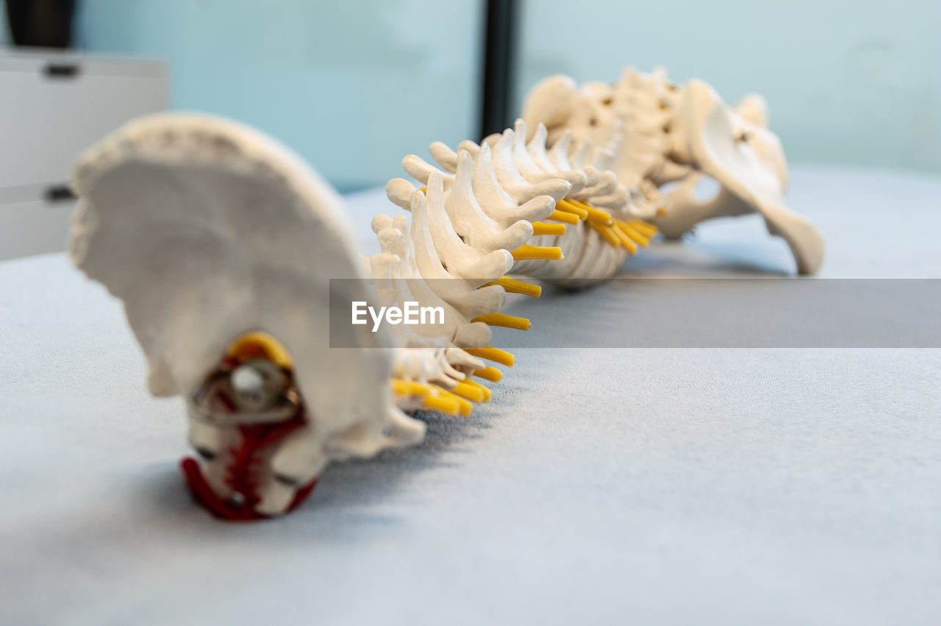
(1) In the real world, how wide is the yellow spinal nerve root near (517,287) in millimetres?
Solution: 6 millimeters
